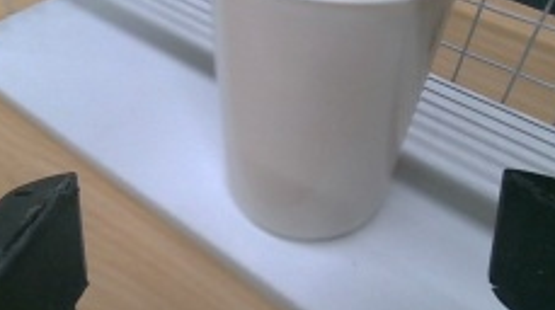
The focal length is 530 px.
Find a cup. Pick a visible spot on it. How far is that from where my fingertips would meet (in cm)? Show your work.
Where the fingertips would meet: pixel (285, 190), depth: about 11.2 cm
Cup: pixel (333, 52), depth: about 13.4 cm
Ahead = object depth - fingertip depth = 13.4 - 11.2 = 2.2 cm
Right of the fingertips: about 1.4 cm
Down from the fingertips: about -3.4 cm
Straight-line distance = sqrt(ahead^2 + right^2 + down^2) = sqrt(2.2^2 + 1.4^2 + (-3.4)^2) = 4.3 cm
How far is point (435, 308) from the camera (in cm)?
18.0
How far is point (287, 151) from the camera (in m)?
0.163
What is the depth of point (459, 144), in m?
0.238
